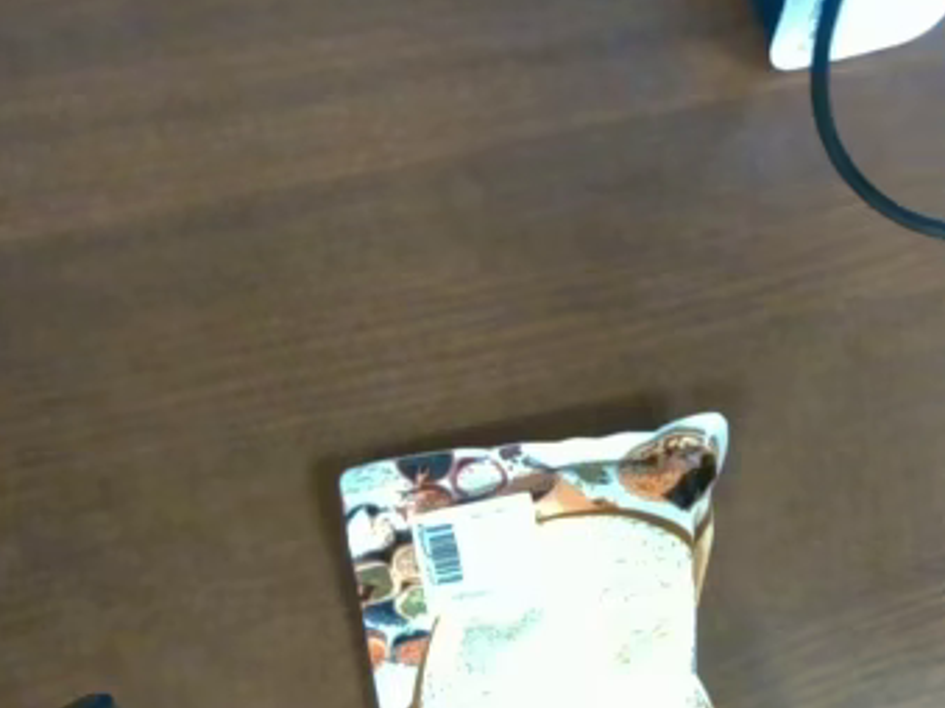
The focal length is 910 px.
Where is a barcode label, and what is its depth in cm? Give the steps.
Position in the image: (478, 539)
Endpoints: (418, 566), (533, 543)
Span in pixels = sqrt((533 - 418)**2 + (566 - 543)**2) = 117 px
Physical span ~ 4.6 cm
Depth = focal length * physical span / span in pixels = 910 * 4.6 / 117 = 35.8 cm
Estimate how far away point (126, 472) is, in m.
0.359
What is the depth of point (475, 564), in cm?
35.6
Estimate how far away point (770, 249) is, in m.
0.405
